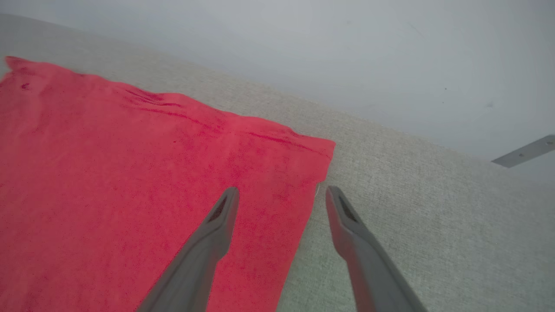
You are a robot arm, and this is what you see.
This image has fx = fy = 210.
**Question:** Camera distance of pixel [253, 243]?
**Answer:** 6.7 inches.

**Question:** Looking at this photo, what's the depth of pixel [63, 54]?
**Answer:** 10.4 inches.

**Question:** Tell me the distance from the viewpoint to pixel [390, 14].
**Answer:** 8.9 inches.

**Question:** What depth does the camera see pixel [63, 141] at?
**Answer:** 8.1 inches.

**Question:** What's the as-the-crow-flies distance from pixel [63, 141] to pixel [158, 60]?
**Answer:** 5.6 inches.

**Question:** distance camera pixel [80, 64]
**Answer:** 10.1 inches.

